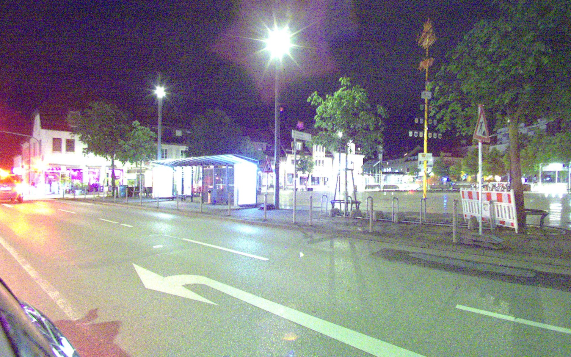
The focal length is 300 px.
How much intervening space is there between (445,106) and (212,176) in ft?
42.5

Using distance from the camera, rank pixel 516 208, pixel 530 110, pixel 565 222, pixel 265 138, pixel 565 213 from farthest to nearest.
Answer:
pixel 265 138 → pixel 565 213 → pixel 565 222 → pixel 530 110 → pixel 516 208

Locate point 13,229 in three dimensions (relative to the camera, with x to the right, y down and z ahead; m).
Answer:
(-8.21, 1.55, 9.09)

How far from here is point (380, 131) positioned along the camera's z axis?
11151mm

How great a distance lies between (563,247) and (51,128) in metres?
41.3

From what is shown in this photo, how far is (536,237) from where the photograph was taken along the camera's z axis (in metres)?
6.93

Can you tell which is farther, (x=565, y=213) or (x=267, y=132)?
(x=267, y=132)

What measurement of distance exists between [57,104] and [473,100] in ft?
139

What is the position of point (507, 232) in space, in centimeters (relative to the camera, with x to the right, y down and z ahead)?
(581, 138, 760)

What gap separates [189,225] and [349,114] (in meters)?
7.10

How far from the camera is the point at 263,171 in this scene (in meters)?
13.7

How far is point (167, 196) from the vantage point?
2047 centimetres

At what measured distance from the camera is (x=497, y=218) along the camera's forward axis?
27.0ft

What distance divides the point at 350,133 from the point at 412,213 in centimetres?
415

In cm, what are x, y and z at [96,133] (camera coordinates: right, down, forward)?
(-1517, -351, 2440)

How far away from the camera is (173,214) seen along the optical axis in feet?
44.5

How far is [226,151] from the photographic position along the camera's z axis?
3361 cm

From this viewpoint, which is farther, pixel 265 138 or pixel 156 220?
pixel 265 138

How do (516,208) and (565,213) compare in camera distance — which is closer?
(516,208)

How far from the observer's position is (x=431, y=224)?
8.99 meters

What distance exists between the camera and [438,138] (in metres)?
23.4

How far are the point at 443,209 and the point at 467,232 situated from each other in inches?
257

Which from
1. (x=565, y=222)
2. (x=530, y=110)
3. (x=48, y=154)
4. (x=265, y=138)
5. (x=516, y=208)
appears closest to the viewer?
(x=516, y=208)
